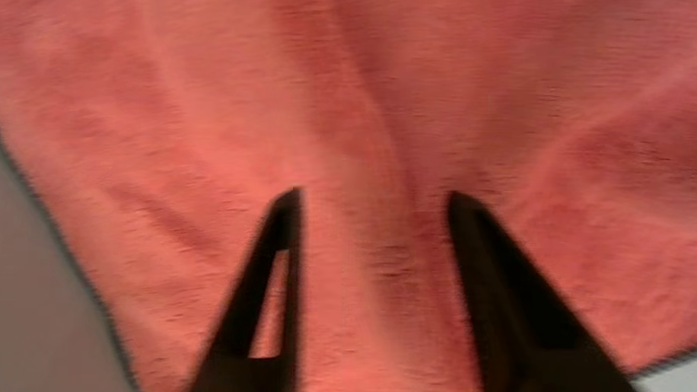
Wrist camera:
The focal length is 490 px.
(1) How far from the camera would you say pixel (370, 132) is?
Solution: 13.9cm
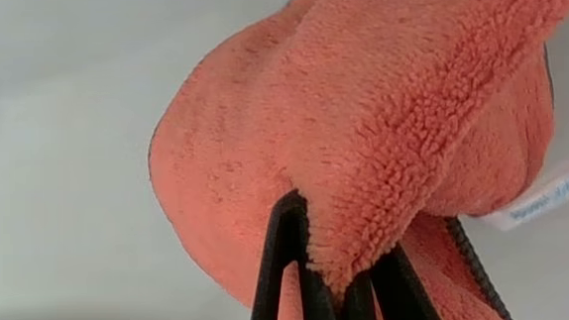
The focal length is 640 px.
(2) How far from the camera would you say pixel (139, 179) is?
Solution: 38.1cm
